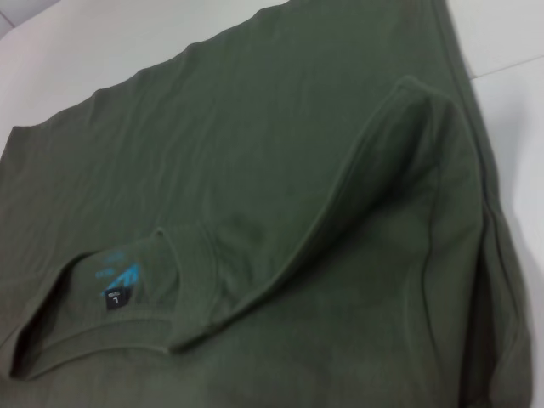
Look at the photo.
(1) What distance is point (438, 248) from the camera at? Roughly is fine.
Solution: Approx. 0.25 meters
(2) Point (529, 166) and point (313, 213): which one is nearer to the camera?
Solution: Point (529, 166)
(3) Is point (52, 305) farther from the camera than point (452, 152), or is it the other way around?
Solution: Point (52, 305)
